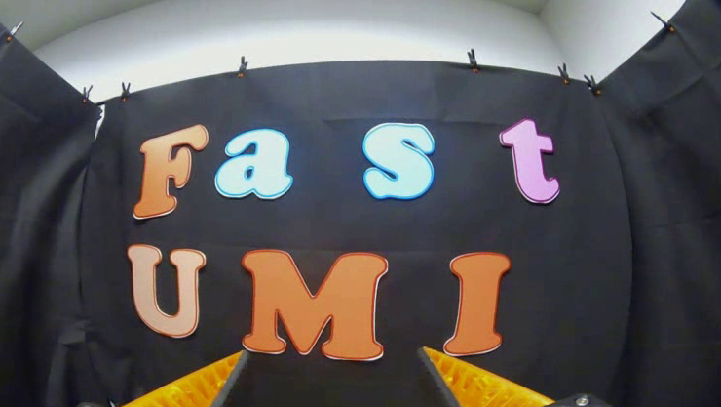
Query: If I drew a straight line from the spot at pixel column 252, row 336 to the spot at pixel column 279, row 385, how long would it be in centimeters?
Result: ~17.0 centimeters
Query: Let me know the depth of the spot at pixel column 361, row 318. In centimeters, please.
Result: ~70.8 centimeters
Query: How far apart are the spot at pixel column 361, row 318 and the spot at pixel column 269, row 187 in real space, point to point in centimeters?
Result: ~44.1 centimeters
Query: For the log: distance between the spot at pixel column 259, row 77 and the spot at pixel column 132, row 154 in centimeters?
Result: ~52.6 centimeters
Query: Give me the range from the camera to the spot at pixel column 269, row 187. In centimeters, please.
Result: ~80.0 centimeters
Query: I need to know which is nearer the camera, the spot at pixel column 279, row 385 or the spot at pixel column 259, row 77.
Result: the spot at pixel column 279, row 385
